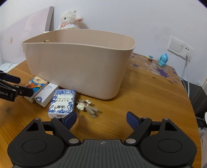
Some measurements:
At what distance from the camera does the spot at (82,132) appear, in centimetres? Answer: I'd estimate 15.6 centimetres.
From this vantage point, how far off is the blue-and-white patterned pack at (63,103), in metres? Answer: About 0.169 metres from the camera.
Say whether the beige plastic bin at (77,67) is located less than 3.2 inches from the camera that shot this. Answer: No
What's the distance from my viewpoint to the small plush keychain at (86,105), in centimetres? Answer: I'd say 18.2 centimetres.
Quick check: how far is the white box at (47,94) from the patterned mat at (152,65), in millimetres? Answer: 441 millimetres or so.
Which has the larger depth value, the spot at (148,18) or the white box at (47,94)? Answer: The spot at (148,18), I'd say.
